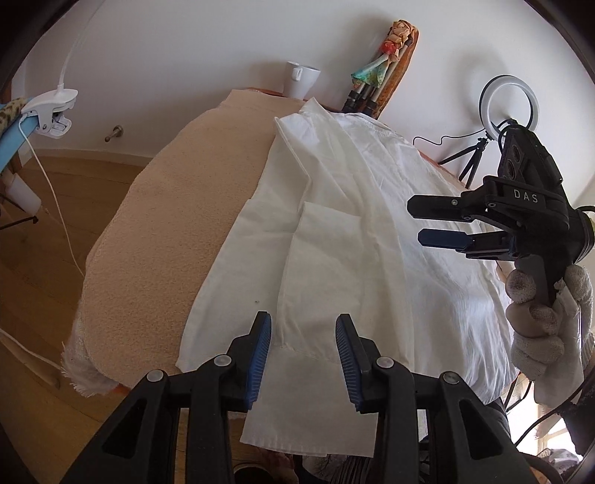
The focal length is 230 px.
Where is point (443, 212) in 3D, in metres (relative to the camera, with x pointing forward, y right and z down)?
(0.144, 0.106, -0.034)

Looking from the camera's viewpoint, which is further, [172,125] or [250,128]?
[172,125]

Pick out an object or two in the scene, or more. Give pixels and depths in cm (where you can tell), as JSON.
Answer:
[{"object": "ring light", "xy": [508, 101]}, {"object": "white mug", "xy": [301, 79], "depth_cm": 40.1}, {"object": "white long-sleeved shirt", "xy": [364, 231], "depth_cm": 19.2}, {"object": "doll", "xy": [376, 71], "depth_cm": 38.8}, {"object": "beige towel", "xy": [179, 209], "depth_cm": 16.2}]

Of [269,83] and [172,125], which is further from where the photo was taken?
[172,125]

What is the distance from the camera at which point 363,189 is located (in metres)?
0.228

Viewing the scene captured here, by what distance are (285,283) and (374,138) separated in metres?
0.398

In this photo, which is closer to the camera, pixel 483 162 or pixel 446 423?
pixel 446 423

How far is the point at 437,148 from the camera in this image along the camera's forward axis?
1.943 feet

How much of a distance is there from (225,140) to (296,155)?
0.284 feet

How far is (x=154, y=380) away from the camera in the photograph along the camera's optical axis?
0.060m

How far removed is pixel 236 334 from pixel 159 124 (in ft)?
2.421

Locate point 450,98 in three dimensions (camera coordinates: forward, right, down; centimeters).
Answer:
(44.3, 44.4, -47.2)

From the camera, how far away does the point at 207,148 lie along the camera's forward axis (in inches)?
8.36

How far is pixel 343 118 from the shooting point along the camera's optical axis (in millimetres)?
415

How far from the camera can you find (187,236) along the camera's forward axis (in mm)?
153

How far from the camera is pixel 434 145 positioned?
1.925 feet

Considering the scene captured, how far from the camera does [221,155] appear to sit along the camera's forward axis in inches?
8.40

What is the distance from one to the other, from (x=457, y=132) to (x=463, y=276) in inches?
23.53
